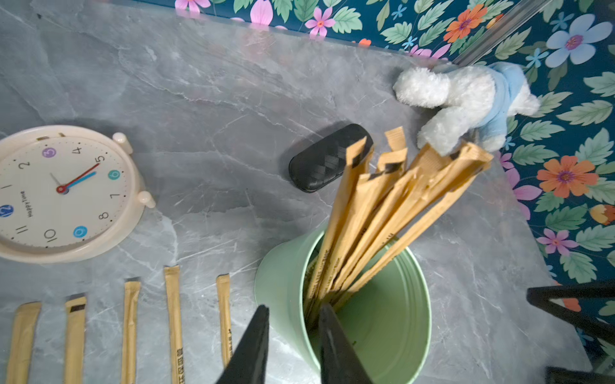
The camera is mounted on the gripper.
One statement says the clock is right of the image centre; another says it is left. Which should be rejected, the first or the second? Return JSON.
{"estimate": "the first"}
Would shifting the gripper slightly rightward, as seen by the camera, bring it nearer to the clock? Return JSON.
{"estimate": "no"}
